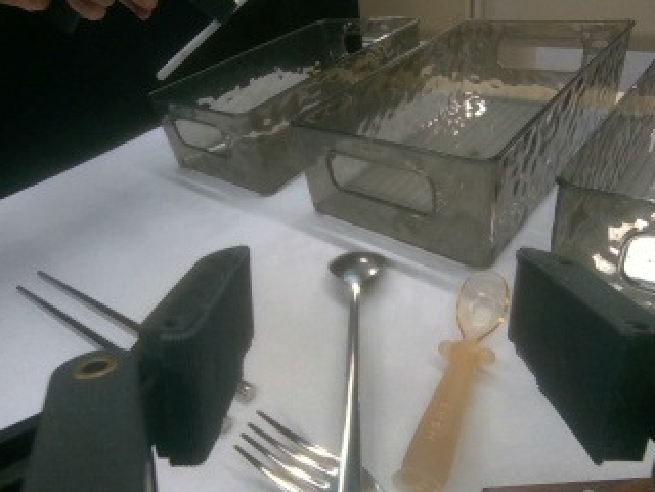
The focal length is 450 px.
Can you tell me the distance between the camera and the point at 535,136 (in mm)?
257

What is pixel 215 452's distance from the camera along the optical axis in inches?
8.36

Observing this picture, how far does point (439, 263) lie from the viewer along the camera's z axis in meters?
0.28

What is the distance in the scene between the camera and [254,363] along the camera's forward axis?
250mm

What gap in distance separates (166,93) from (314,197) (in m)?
0.21

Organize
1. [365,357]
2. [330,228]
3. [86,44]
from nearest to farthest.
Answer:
[365,357]
[330,228]
[86,44]

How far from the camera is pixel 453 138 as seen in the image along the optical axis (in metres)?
0.41

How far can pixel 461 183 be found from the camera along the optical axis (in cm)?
24.2

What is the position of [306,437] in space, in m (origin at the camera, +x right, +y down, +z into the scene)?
(-0.010, 0.090, 0.210)

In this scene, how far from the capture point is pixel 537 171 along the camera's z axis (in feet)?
0.93

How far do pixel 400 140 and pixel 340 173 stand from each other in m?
0.12

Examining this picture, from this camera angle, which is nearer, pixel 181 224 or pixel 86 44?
pixel 181 224

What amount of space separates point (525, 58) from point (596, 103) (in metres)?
0.11

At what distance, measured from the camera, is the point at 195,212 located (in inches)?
15.54

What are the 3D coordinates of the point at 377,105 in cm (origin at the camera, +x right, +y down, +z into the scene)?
(4.4, -12.1, 38.4)

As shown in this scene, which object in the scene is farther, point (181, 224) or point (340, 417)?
point (181, 224)

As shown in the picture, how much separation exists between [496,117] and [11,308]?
0.44m

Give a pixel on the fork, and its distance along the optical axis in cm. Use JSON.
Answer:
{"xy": [303, 447], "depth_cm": 20.5}
